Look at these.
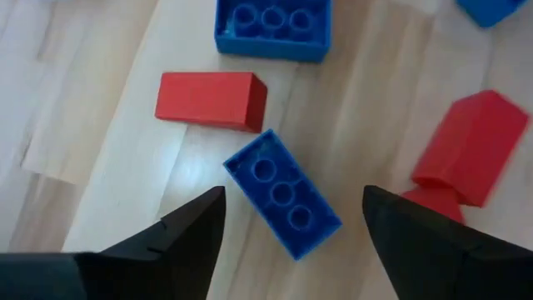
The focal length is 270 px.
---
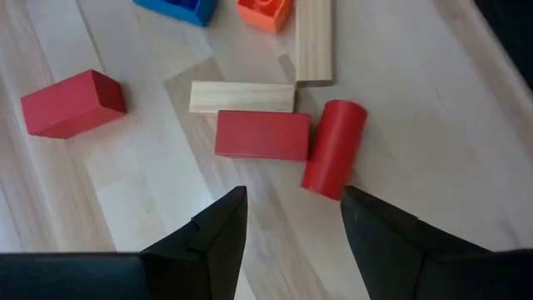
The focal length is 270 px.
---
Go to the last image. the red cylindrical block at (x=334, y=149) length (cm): 6.0
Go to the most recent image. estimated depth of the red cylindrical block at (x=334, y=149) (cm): 16.7
